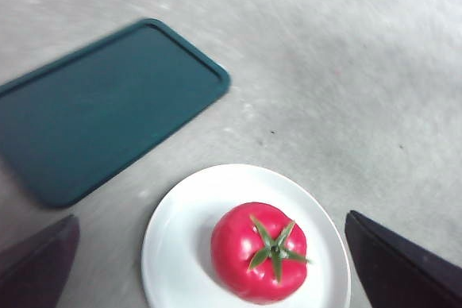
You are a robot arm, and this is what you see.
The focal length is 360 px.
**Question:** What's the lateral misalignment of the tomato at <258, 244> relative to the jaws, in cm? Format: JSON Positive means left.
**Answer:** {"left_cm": -3.4}

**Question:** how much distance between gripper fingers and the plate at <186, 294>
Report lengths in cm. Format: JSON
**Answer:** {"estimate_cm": 21.3}

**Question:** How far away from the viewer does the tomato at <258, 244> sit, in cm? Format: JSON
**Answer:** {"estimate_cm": 28.5}

